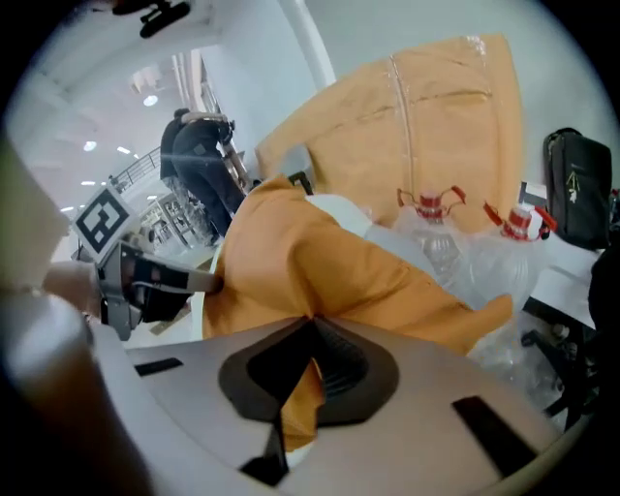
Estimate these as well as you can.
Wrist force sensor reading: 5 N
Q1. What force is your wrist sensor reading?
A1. 5 N

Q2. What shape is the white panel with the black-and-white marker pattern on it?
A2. It is square.

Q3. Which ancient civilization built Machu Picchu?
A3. The Inca

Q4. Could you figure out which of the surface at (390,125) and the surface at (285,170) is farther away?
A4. The surface at (285,170).

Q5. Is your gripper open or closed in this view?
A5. Closed or nearly closed

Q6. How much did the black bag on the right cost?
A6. I can't tell its price from the photo.

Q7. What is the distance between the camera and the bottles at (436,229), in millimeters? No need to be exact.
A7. Approx. 323 millimeters.

